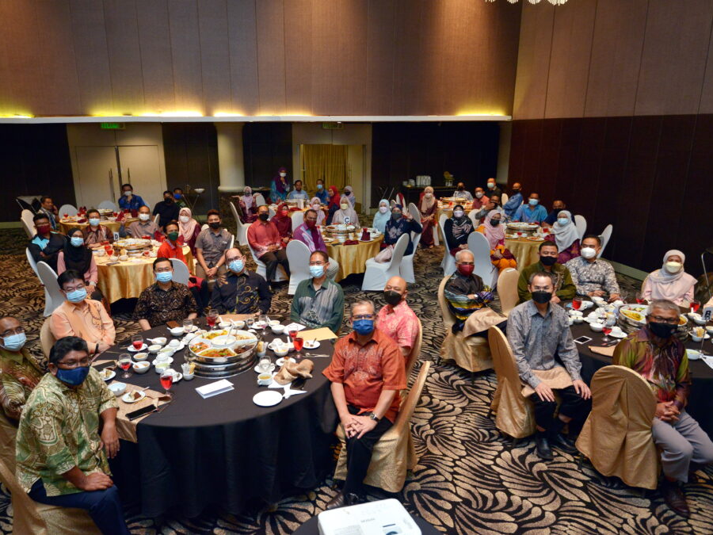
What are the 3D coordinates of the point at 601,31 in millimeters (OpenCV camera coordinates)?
(5182, -4990, 10676)

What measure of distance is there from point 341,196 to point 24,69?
7973 millimetres

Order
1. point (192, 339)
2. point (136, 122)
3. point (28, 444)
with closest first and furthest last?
1. point (28, 444)
2. point (192, 339)
3. point (136, 122)

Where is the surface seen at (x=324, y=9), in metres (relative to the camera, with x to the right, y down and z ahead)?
(-0.83, -6.65, 12.93)

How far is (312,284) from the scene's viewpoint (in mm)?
5245

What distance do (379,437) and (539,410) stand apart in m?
1.54

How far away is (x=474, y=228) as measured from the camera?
9.83 m

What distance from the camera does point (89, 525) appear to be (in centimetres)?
308

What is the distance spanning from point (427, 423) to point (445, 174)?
13.2 m

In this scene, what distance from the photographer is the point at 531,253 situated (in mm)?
8714

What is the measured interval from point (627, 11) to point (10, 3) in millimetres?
13255

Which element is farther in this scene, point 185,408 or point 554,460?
point 554,460

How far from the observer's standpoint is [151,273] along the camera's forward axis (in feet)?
24.1

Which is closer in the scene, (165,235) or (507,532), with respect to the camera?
(507,532)

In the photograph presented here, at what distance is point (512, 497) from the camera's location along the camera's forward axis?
389cm

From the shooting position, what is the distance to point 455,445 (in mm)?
4541

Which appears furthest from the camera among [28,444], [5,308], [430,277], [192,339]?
[430,277]

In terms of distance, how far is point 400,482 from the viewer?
3.72 metres

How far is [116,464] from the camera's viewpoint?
11.2 feet

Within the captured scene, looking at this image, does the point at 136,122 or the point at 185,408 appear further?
the point at 136,122

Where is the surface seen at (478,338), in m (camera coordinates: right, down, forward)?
(1.36, 0.79, 5.60)

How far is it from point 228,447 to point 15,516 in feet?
4.27

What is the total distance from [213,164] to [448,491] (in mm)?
14822
